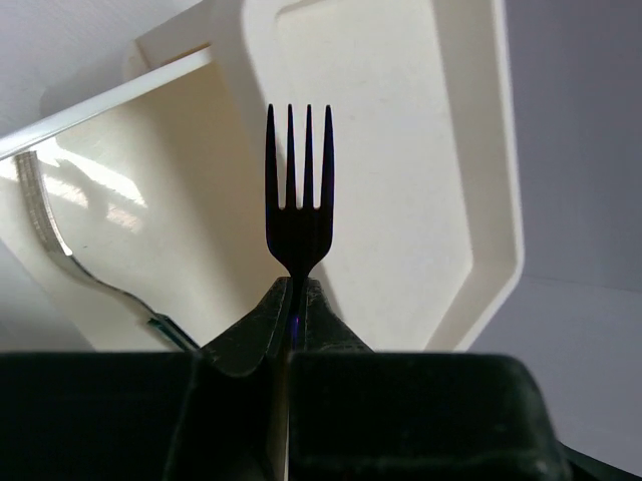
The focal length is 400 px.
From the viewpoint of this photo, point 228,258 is 34.4 cm away.
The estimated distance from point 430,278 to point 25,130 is 25.8 cm.
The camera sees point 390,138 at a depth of 23.7 cm.
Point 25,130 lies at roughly 11.8 cm from the camera.
